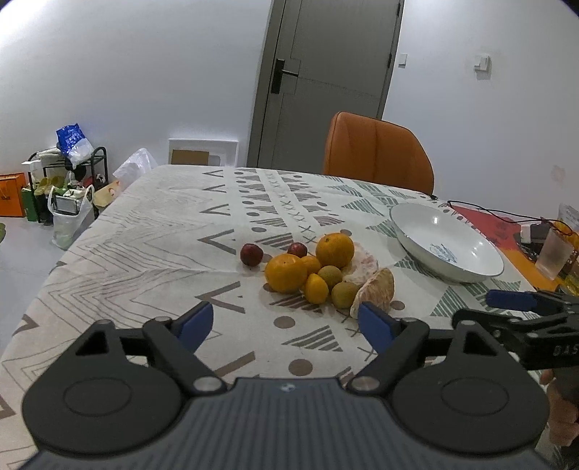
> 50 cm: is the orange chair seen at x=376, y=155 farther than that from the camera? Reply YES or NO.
YES.
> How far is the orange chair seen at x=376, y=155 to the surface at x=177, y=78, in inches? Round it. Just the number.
51
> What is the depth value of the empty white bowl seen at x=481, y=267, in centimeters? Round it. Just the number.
34
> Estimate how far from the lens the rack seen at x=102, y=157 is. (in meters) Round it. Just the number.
1.39
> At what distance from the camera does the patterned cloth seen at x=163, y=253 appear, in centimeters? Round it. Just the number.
26
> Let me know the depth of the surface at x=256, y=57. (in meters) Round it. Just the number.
1.36
